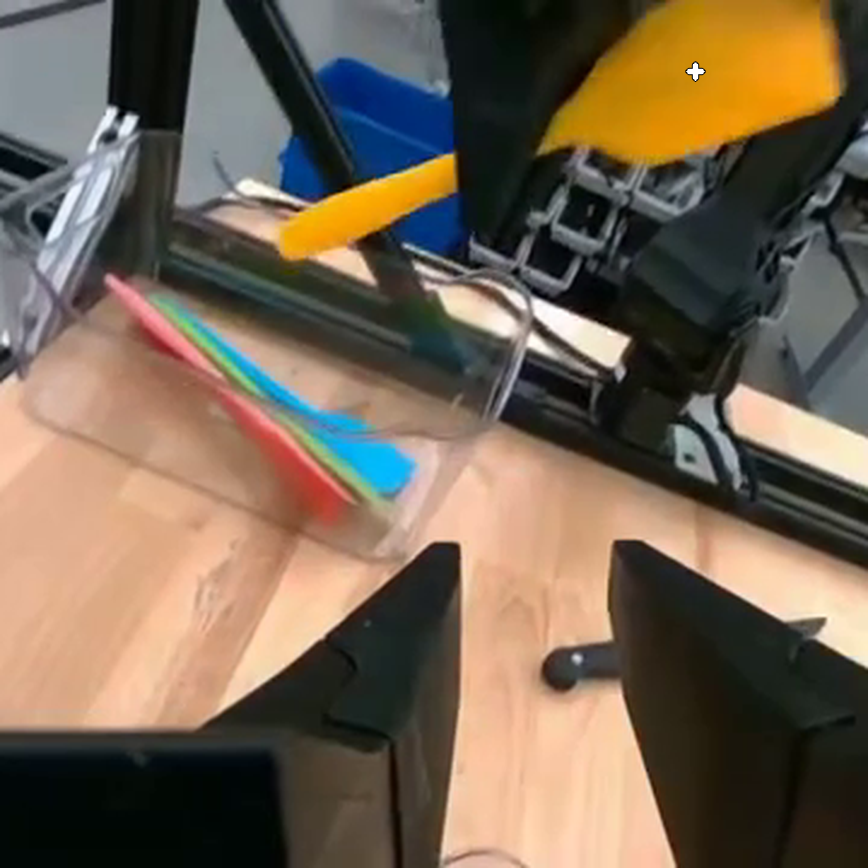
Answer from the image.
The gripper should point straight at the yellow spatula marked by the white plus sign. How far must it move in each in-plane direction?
5.2 centimetres to the right and 7.5 centimetres up should do it.
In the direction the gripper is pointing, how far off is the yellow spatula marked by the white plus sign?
12.8 centimetres.
